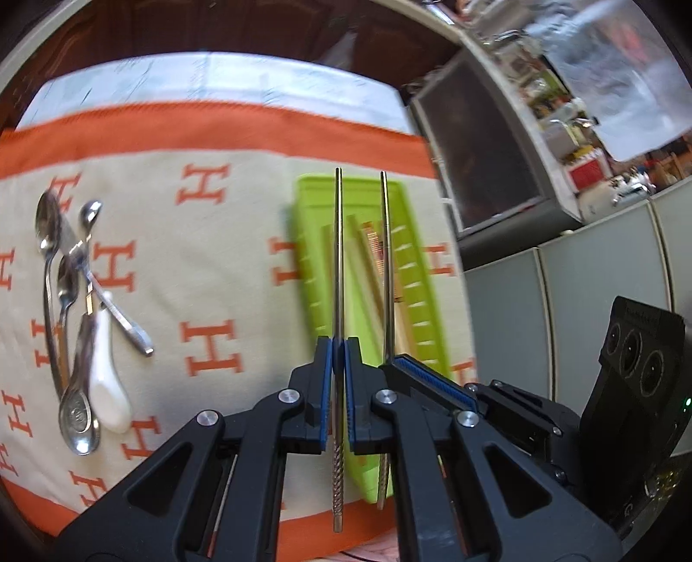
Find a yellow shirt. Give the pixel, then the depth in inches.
not found
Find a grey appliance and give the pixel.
484,142
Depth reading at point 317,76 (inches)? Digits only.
13.1
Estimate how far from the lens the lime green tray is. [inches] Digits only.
8.1
